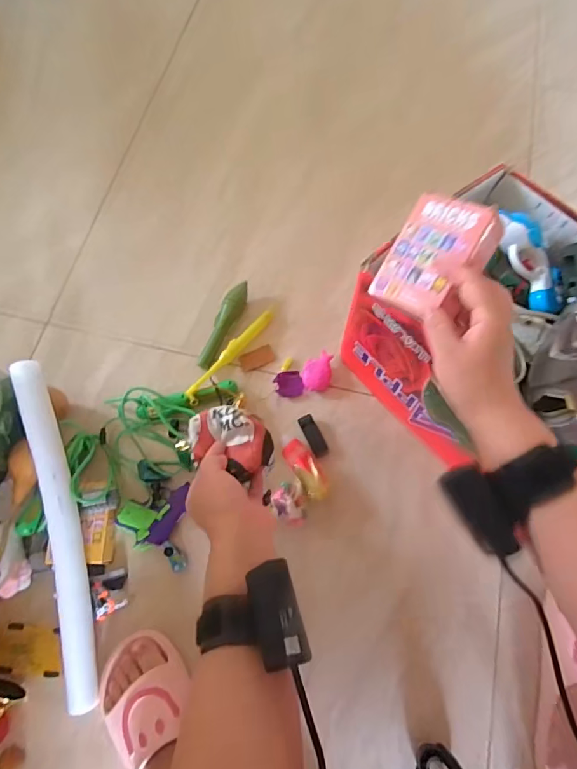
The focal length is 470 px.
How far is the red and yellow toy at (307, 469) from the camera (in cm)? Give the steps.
Edges: (288, 441), (323, 497)
Real size ≈ 10.1 cm
Apparent size = √((323 − 288)² + (497 − 441)²) = 66 px
Distance from the camera = focal length × real size / apparent size = 470 × 10.1 / 66 = 71.9 cm
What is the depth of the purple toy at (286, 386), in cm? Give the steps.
Edges: (273, 384), (303, 384)
Real size ≈ 4.9 cm
Apparent size = 303 − 273 = 30 px
Distance from the camera = focal length × real size / apparent size = 470 × 4.9 / 30 = 76.8 cm
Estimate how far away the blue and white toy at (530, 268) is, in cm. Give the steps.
Edges: (507, 211), (550, 314)
Real size ≈ 14.0 cm
Apparent size = √((550 − 507)² + (314 − 211)²) = 112 px
Distance from the camera = focal length × real size / apparent size = 470 × 14.0 / 112 = 58.8 cm
